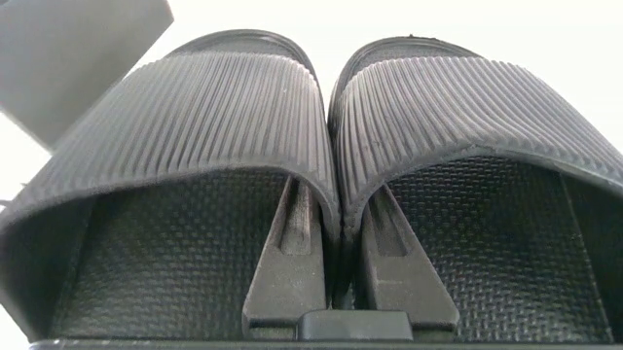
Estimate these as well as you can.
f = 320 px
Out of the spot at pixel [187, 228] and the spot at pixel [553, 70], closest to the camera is the spot at pixel [187, 228].
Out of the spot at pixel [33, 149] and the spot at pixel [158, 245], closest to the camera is the spot at pixel [158, 245].
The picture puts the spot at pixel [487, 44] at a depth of 38.6cm.
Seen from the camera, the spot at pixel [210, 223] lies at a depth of 11.4cm.
